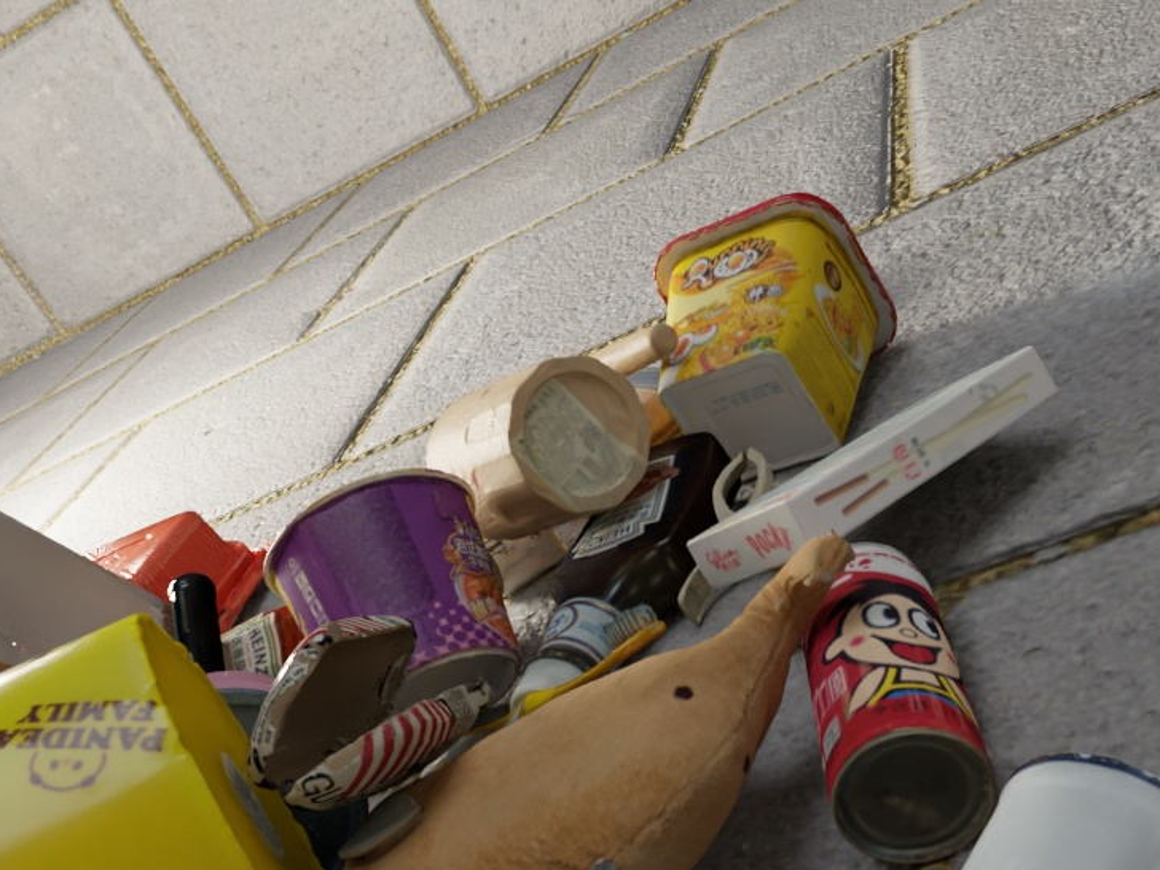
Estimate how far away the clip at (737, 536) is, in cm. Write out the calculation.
Opposite edges: (767, 459), (695, 626)
Actual span across the view ~ 8.7 cm
Span in pixels = sqrt((767 - 695)**2 + (626 - 459)**2) = 182 px
Focal length ~ 1460 px
Depth = focal length * actual span / span in pixels = 1460 * 8.7 / 182 = 69.8 cm
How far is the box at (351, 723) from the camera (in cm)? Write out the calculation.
Opposite edges: (415, 628), (283, 797)
Actual span across the view ~ 8.3 cm
Span in pixels = sqrt((415 - 283)**2 + (797 - 628)**2) = 214 px
Depth = focal length * actual span / span in pixels = 1460 * 8.3 / 214 = 56.6 cm
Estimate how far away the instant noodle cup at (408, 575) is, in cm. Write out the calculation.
Opposite edges: (265, 580), (503, 580)
Actual span across the view ~ 11.5 cm
Span in pixels = 503 - 265 = 238 px
Depth = focal length * actual span / span in pixels = 1460 * 11.5 / 238 = 70.5 cm
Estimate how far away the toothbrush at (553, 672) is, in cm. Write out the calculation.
Opposite edges: (424, 769), (664, 633)
Actual span across the view ~ 11.8 cm
Span in pixels = sqrt((664 - 424)**2 + (769 - 633)**2) = 276 px
Depth = focal length * actual span / span in pixels = 1460 * 11.8 / 276 = 62.4 cm
